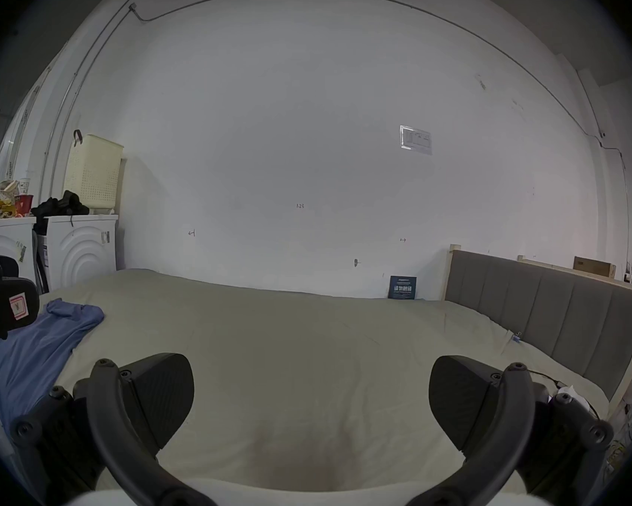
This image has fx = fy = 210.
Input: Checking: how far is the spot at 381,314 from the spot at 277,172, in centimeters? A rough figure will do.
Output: About 90 centimeters apart.
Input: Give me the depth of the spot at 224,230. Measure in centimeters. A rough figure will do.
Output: It's roughly 113 centimeters from the lens.
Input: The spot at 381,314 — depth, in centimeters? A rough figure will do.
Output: Estimated at 87 centimeters.
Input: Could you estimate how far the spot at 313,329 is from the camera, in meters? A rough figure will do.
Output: 0.69 meters.
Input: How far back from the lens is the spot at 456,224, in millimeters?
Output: The depth is 1158 millimeters.
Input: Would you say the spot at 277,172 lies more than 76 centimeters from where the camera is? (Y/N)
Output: Y
